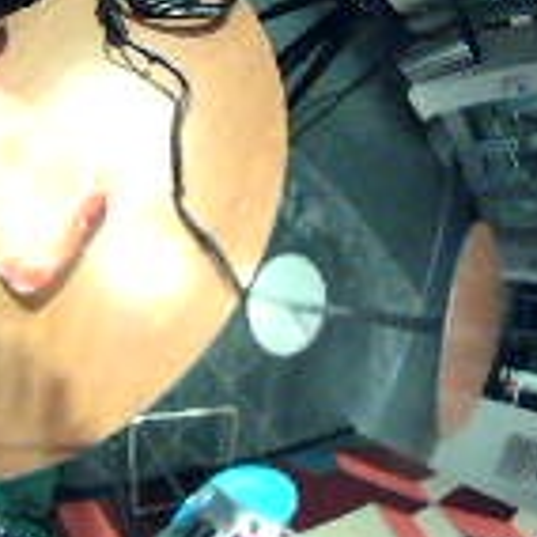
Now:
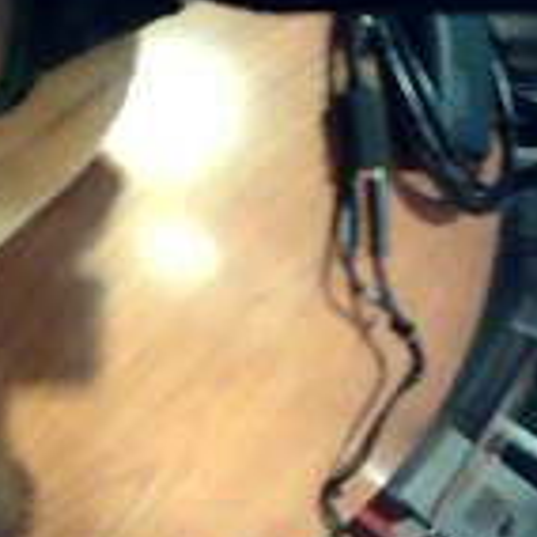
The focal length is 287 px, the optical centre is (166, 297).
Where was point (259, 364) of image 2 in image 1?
[67, 75]
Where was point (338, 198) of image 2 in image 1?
[96, 25]
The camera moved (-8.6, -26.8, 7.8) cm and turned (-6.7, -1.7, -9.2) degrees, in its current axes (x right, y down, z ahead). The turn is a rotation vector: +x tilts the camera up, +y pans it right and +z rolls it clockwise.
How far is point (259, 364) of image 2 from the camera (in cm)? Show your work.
Same point in image 1: (67, 75)
Lens distortion: too large to triangulate
Depth ≈ 11.0 cm
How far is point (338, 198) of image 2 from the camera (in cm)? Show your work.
Same point in image 1: (96, 25)
Lens distortion: too large to triangulate
Depth ≈ 10.0 cm
